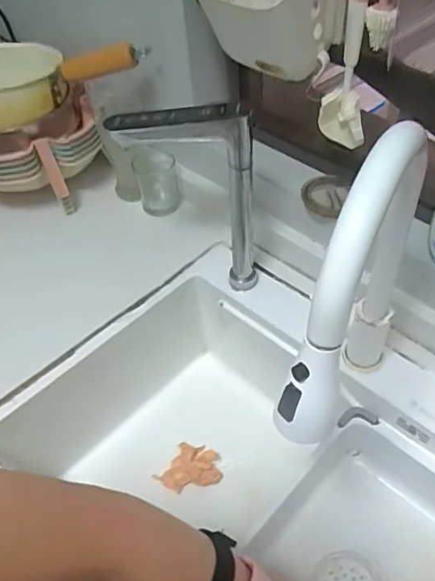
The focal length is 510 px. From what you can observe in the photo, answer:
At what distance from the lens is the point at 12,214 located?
35.77 inches

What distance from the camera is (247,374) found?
89.5 cm

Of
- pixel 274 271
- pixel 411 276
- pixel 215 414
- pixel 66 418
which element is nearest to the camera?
pixel 411 276

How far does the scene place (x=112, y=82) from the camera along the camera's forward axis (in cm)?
77.8

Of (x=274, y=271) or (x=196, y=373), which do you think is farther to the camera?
(x=196, y=373)

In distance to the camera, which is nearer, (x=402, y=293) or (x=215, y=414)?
(x=402, y=293)

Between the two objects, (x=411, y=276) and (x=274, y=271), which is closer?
(x=411, y=276)

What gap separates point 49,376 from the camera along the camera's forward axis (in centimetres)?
68.8

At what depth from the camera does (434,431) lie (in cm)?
58.6

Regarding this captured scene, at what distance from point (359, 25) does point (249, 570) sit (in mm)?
546

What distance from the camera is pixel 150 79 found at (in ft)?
2.541

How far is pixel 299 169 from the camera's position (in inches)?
29.36

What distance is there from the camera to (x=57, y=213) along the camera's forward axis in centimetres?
90.5

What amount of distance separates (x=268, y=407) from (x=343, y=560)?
30.3 centimetres

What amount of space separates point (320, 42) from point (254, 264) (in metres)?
0.328

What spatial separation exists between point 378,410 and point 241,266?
0.926 ft

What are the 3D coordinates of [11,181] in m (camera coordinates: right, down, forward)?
(-0.313, -0.166, 0.860)

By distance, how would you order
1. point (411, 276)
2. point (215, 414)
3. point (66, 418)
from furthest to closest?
point (215, 414) → point (66, 418) → point (411, 276)

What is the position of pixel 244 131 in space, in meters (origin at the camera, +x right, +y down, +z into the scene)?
(0.034, -0.175, 0.574)

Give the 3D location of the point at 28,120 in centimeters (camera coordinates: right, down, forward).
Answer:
(-26.9, -24.5, 80.8)

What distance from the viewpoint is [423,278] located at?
24.55 inches

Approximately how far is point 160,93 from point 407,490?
684 mm

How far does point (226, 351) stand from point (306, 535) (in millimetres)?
345
